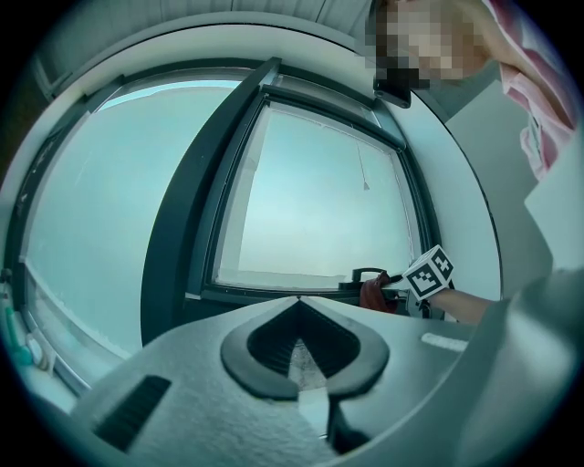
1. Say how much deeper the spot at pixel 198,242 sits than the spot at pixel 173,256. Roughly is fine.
0.05 m
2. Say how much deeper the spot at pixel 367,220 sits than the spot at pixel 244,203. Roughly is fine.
0.11 m
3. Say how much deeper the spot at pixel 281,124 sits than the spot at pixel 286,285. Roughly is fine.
0.15 m
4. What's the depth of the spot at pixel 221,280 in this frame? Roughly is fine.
0.31 m
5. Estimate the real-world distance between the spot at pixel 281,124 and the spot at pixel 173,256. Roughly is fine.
0.62 m
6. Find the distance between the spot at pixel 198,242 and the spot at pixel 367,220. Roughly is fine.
0.54 m
